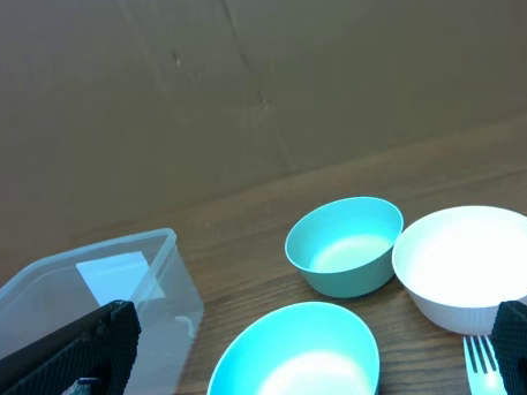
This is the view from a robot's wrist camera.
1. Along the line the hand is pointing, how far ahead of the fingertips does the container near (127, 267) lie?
around 247 millimetres
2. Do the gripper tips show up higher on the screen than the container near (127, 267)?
no
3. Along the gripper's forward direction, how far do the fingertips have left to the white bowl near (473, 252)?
around 207 millimetres
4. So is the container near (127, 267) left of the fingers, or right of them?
left
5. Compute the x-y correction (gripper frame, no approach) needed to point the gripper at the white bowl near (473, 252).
144 millimetres right, 121 millimetres down
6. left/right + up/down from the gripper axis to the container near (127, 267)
194 millimetres left, 170 millimetres down
